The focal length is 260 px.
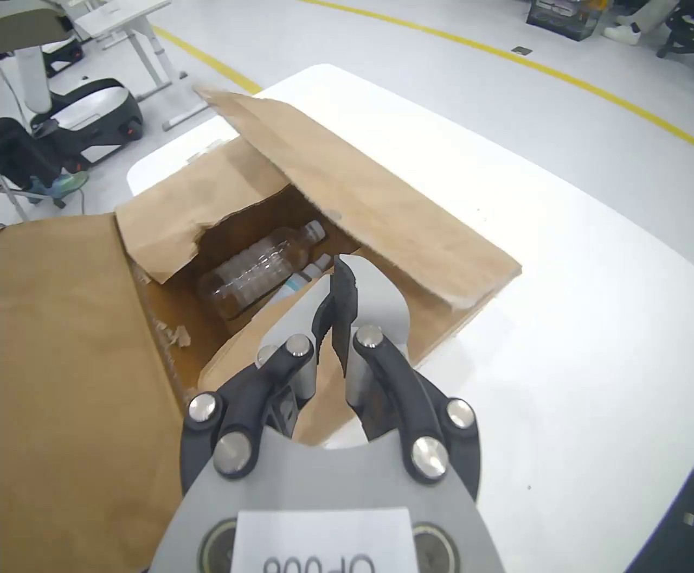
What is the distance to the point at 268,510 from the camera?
0.049 m

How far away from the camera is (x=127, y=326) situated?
0.183 meters

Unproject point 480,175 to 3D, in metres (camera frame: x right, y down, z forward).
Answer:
(0.239, -0.170, 0.422)

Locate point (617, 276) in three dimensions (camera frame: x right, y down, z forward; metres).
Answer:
(0.369, -0.002, 0.312)

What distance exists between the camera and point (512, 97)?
1.426 meters

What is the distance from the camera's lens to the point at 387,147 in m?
0.488

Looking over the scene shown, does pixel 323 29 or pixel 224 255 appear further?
pixel 323 29

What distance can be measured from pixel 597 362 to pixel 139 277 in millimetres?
482

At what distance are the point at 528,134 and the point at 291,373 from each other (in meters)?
1.757

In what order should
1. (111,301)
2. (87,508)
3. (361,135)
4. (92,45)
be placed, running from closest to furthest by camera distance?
(87,508) → (111,301) → (361,135) → (92,45)

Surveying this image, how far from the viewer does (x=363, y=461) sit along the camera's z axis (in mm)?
56

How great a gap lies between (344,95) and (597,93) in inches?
72.57

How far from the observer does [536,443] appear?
25.3cm

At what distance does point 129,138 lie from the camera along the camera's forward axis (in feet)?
5.603

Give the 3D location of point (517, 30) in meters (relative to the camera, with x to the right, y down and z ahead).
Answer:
(1.369, -1.866, 1.762)

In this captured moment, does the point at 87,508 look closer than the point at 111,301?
Yes

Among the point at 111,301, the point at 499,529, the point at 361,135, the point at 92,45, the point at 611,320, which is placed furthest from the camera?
the point at 92,45

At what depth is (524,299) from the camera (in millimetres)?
321

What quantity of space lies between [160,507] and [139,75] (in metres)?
3.295

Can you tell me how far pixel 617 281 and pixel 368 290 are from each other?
1.355ft

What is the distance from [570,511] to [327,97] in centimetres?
78.9

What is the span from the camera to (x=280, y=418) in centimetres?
7.5

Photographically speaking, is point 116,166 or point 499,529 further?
point 116,166
